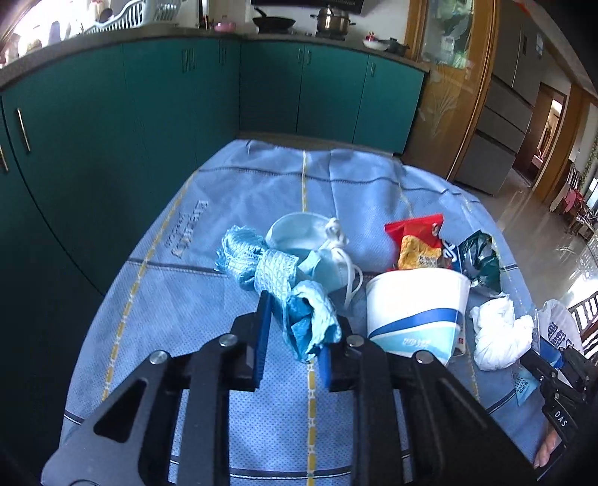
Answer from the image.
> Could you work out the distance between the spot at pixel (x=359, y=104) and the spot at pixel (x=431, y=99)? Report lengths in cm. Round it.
52
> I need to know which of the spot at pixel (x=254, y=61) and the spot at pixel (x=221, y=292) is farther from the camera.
spot at pixel (x=254, y=61)
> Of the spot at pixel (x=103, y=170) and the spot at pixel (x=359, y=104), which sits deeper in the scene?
spot at pixel (x=359, y=104)
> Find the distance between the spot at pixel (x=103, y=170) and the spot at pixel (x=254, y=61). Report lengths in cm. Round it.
129
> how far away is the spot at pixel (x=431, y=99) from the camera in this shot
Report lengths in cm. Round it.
109
